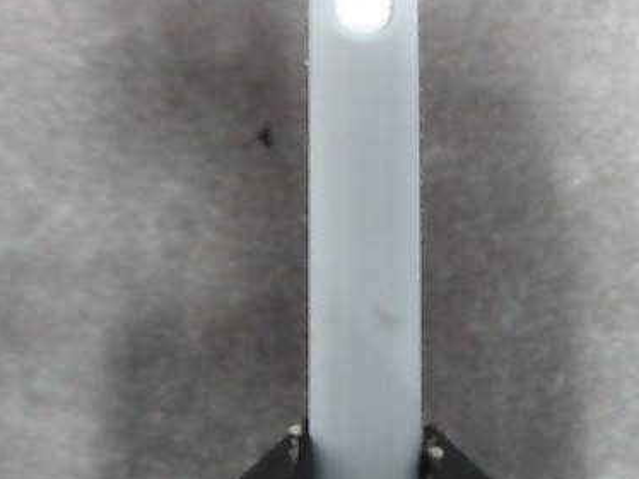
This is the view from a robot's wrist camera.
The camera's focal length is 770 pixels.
1. The point at column 603, row 235 further away than the point at column 347, row 228? Write 1 for yes and 0 for no.
1
2. Less than 0.4 m from the camera: is that where the point at column 128, row 312 is? Write 1 for yes and 0 for no.
1
3. How far off is the point at column 233, row 289 from whoever took this picture, in m? Leave out the unit.
0.154
4. From the viewpoint of this shot, is the point at column 544, row 209 under 0.4 m away? Write 1 for yes and 0 for no.
1
5. Has the point at column 14, row 33 got more than 0.3 m of space between it and the camera? Write 1 for yes and 0 for no.
0
6. Checking: how far is the point at column 612, row 94 from my camera right now, in m? Leave out the unit.
0.169
